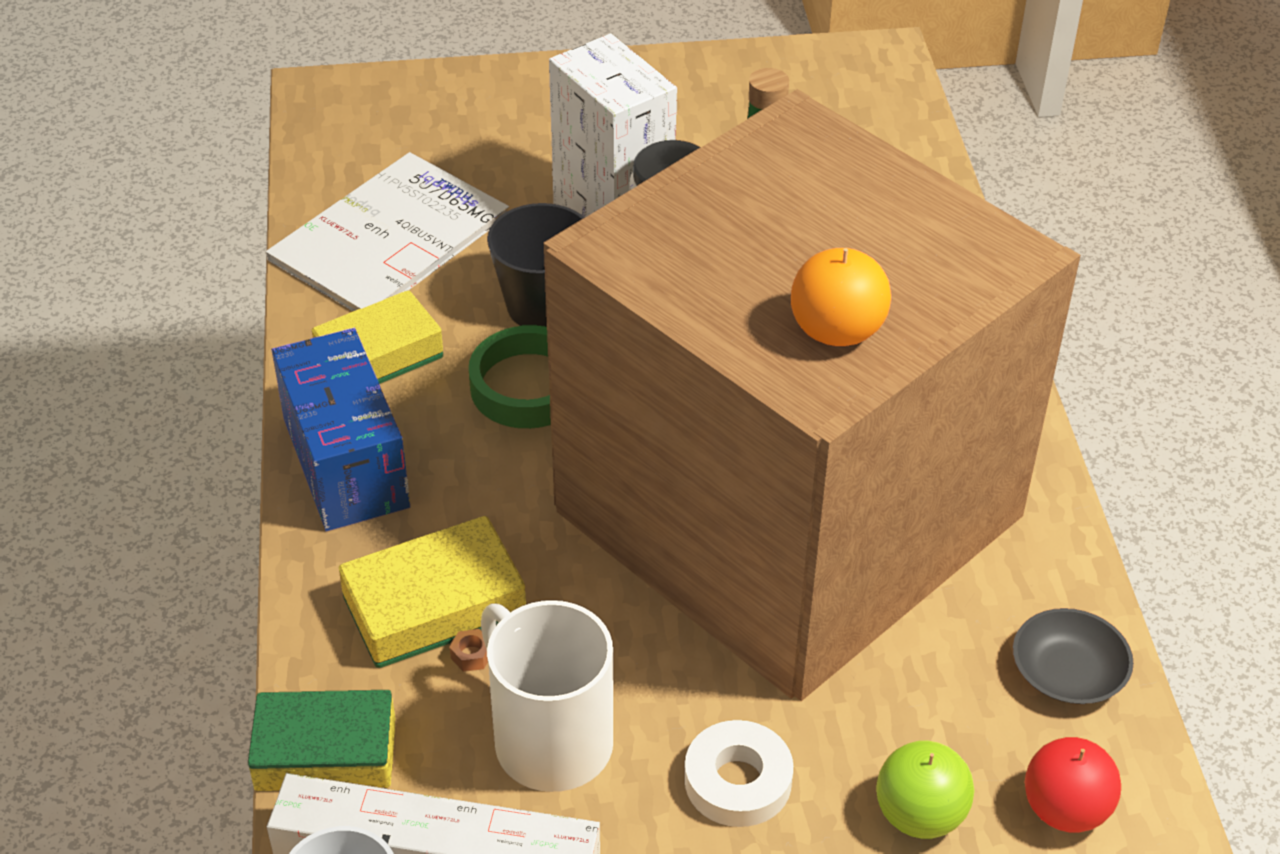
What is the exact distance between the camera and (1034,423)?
4.530 ft

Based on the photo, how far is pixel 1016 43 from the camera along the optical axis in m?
3.035

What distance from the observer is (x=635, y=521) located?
138.1cm

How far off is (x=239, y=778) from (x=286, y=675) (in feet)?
2.703

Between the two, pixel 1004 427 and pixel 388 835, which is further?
pixel 1004 427

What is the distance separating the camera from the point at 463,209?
5.570 feet

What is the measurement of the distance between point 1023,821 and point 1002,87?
1.941m

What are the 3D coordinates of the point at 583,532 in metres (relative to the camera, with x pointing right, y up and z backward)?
(-0.042, -0.079, -1.450)

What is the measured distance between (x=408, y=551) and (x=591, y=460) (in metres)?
0.147

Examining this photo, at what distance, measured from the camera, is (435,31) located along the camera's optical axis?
3122 mm

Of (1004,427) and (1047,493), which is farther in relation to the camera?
(1047,493)

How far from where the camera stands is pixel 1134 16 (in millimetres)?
3024

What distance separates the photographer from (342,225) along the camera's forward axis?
5.518ft

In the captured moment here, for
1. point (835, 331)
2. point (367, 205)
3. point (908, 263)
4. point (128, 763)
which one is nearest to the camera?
point (835, 331)

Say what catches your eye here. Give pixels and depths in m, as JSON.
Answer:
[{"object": "box", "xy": [341, 429], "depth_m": 1.416}]

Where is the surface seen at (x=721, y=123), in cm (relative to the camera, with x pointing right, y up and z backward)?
(7.6, 28.1, -180.2)

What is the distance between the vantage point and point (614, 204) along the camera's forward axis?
4.308ft

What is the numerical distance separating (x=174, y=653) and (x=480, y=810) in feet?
3.629
